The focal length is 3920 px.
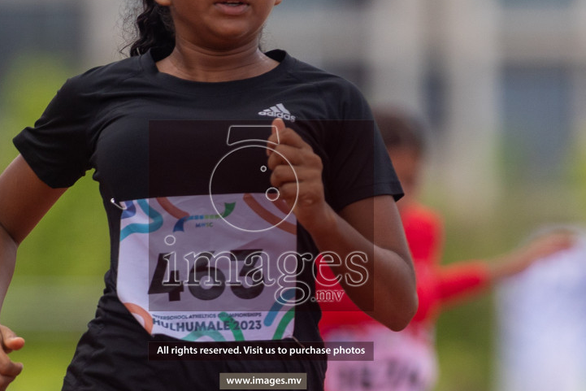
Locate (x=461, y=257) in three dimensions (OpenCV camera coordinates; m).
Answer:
(3.12, 1.15, 72.64)

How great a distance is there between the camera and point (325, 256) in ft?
24.0

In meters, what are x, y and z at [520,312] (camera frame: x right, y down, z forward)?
(2.26, 1.16, 38.88)

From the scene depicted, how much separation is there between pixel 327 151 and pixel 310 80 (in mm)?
208

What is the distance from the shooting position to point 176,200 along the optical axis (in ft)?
24.1

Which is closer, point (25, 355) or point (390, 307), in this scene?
point (390, 307)

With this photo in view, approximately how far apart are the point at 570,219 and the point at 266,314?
6679 cm

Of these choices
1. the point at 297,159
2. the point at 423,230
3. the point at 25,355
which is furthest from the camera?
the point at 25,355

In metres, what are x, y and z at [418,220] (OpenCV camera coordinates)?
(0.41, 0.08, 12.89)

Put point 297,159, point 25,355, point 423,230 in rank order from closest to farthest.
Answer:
point 297,159 → point 423,230 → point 25,355

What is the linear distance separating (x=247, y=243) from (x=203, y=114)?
26 cm

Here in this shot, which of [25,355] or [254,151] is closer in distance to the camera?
[254,151]

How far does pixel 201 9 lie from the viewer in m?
7.44

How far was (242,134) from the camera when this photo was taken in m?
7.27

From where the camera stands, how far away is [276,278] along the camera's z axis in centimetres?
741

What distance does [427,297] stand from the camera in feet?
42.3

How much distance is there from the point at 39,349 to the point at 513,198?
1271cm

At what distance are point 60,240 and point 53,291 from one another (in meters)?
7.93

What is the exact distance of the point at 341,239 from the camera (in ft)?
23.4

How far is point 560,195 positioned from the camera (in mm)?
76804

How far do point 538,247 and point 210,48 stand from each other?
5.88m

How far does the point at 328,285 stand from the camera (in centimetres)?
751

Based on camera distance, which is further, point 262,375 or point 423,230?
point 423,230
